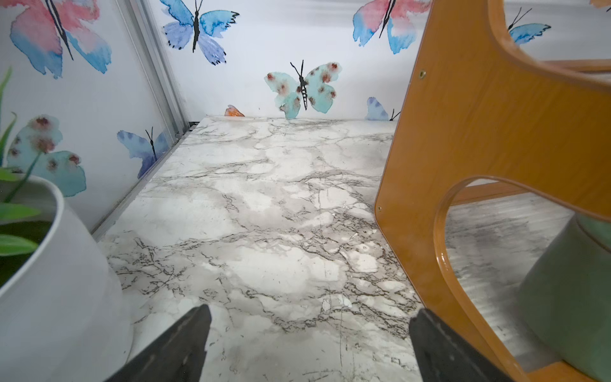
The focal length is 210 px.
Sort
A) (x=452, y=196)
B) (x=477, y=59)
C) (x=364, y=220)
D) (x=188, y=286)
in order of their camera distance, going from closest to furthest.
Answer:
(x=477, y=59) < (x=452, y=196) < (x=188, y=286) < (x=364, y=220)

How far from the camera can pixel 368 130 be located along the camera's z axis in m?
0.432

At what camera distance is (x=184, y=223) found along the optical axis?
0.825ft

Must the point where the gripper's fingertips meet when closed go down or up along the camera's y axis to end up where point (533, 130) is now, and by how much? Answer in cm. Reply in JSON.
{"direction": "up", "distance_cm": 7.8}

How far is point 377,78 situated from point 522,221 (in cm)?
31.6

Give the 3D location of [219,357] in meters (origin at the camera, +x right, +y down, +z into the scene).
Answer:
(-0.068, 0.115, 0.162)

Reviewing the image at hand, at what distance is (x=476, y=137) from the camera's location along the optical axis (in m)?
0.126

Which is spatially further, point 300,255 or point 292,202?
point 292,202

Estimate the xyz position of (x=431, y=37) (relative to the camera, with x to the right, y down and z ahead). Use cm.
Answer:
(8.6, -10.3, 15.0)

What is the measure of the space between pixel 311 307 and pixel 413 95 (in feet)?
0.619

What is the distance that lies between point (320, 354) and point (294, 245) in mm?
97

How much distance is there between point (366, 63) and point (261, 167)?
27.5cm

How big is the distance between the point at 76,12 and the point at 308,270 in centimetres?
43.5

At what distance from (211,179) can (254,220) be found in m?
0.103

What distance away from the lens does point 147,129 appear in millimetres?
411

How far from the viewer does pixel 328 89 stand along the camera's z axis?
1.426 feet

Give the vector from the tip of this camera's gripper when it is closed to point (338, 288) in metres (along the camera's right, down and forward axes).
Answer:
(0.028, 0.033, 0.107)

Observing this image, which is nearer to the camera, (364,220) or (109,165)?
(364,220)

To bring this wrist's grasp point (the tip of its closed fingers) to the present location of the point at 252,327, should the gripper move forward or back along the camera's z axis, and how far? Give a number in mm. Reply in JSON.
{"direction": "forward", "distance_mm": 81}

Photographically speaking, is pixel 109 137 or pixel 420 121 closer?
pixel 420 121

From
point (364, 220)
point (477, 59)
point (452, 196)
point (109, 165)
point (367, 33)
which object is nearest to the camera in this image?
point (477, 59)

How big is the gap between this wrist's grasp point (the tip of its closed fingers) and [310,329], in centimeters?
9.8

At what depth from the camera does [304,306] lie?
0.621 ft

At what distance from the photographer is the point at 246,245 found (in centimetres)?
23.3

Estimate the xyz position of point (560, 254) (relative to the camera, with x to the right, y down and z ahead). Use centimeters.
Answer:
(17.1, 3.8, 14.4)

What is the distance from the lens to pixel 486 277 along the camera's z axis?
21.1cm

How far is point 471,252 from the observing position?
23.2 centimetres
